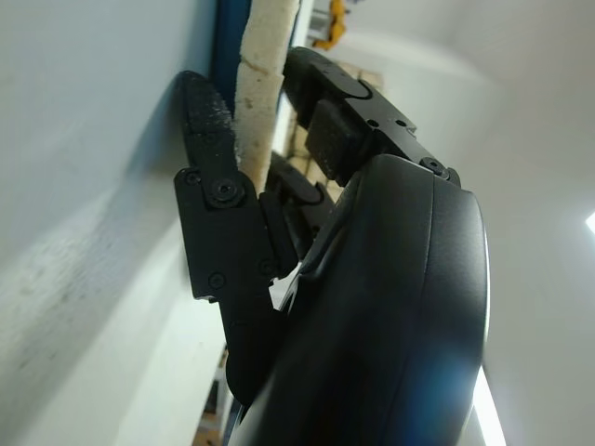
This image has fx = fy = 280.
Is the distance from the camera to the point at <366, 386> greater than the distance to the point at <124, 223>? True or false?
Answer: False
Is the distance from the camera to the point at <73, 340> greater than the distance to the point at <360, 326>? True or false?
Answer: True
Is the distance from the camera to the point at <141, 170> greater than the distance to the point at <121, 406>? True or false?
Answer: False
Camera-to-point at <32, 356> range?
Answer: 62 mm
